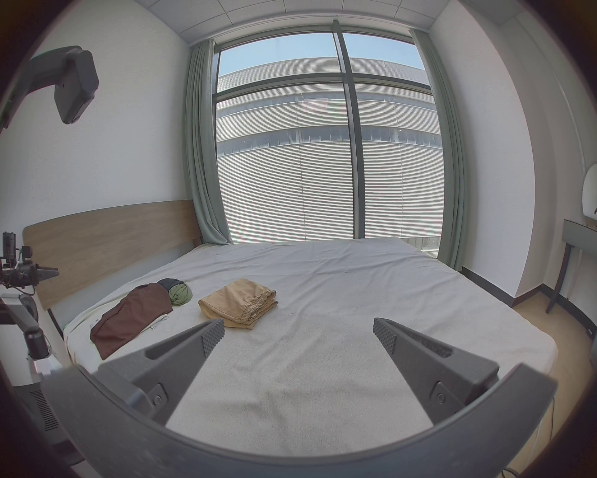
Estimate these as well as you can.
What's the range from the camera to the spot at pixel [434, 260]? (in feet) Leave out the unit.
2.7
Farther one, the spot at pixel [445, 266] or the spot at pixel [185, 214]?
spot at pixel [185, 214]
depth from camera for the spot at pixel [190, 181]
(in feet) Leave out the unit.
4.5
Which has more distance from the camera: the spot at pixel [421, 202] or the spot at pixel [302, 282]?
spot at pixel [421, 202]
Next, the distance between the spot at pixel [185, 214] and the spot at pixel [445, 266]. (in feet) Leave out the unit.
6.8
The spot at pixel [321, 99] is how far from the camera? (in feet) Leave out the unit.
4.3
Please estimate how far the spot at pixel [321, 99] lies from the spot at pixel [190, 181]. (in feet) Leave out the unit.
5.1
